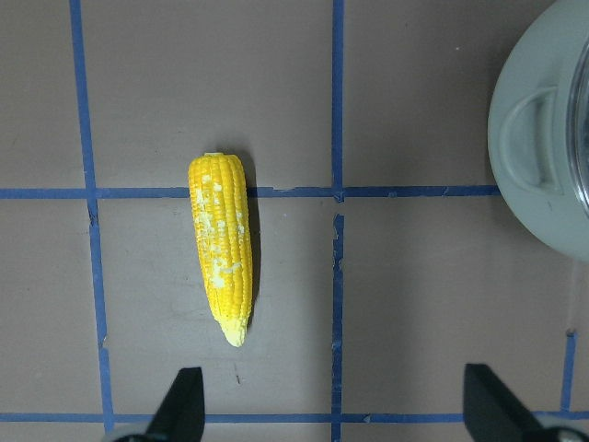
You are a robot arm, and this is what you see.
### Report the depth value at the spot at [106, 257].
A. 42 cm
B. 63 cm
A

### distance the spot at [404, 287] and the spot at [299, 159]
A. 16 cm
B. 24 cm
A

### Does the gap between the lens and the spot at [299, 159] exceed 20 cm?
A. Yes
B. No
A

